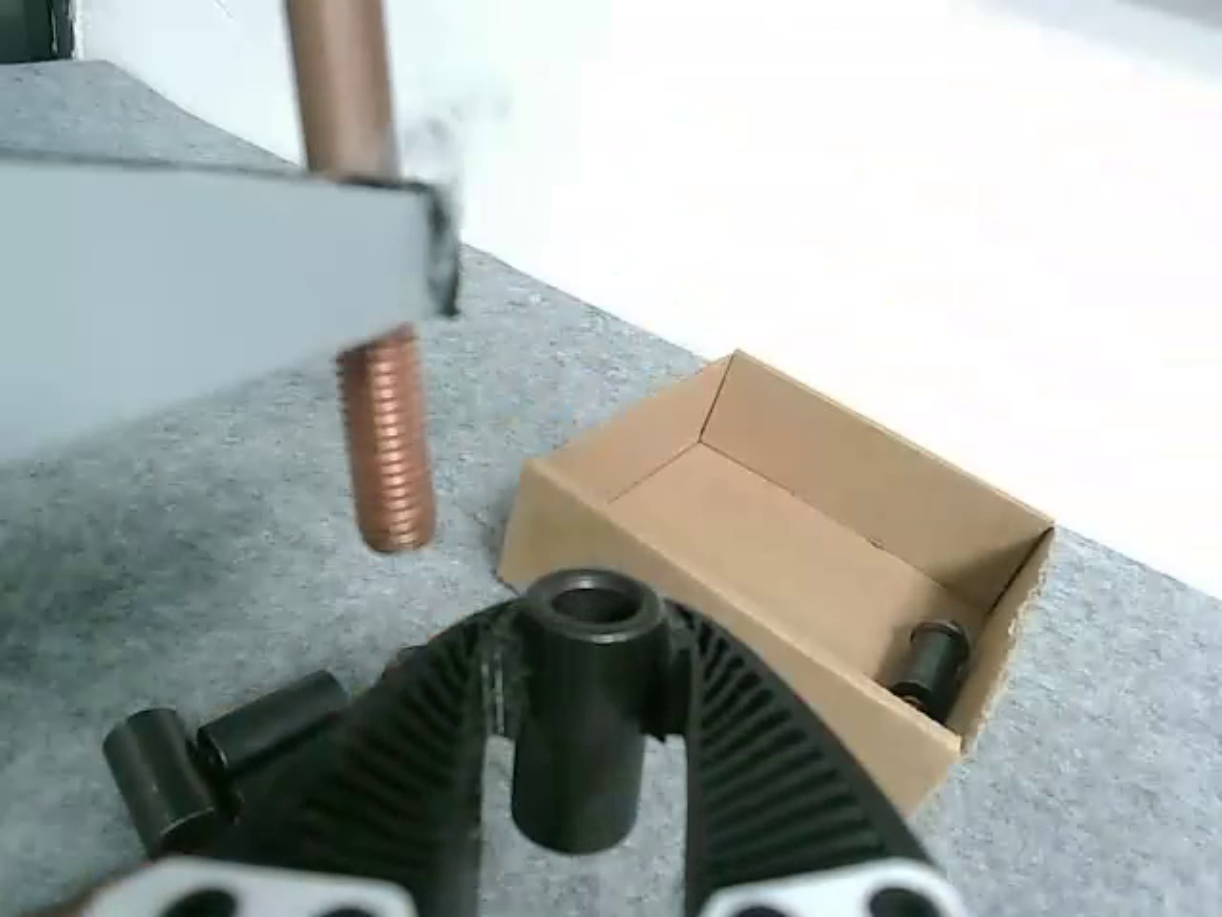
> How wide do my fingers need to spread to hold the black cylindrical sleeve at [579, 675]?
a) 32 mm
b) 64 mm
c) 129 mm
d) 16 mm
d
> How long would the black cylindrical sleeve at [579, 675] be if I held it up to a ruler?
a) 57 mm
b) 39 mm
b
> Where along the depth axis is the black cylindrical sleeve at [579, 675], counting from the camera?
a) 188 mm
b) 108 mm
b
